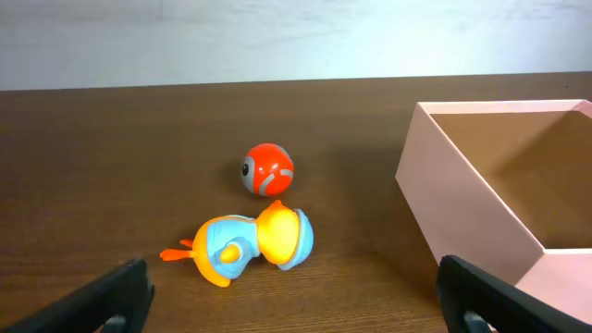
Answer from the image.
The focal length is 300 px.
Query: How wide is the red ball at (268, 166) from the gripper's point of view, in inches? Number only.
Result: 2.2
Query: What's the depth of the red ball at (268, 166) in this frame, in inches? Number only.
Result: 12.2
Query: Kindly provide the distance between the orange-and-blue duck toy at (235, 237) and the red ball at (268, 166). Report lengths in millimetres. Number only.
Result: 95
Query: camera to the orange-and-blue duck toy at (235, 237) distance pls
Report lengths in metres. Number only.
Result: 0.237
